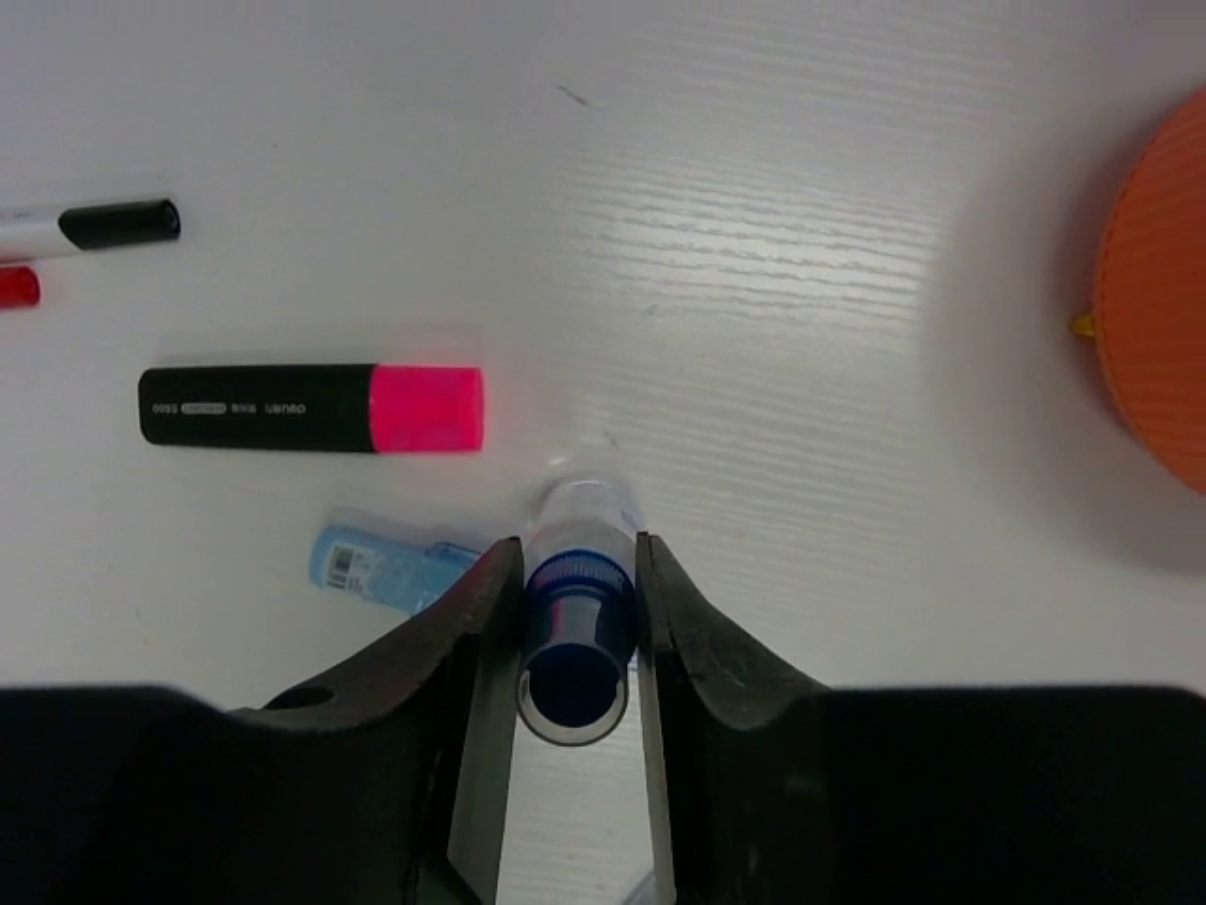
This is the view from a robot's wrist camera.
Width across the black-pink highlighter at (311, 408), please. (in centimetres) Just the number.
2.6
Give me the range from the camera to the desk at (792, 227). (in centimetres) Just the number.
23.6
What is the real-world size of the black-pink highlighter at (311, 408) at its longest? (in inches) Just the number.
4.2
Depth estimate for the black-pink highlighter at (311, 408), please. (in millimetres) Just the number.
222
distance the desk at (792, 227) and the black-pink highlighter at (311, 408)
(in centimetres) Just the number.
15.9
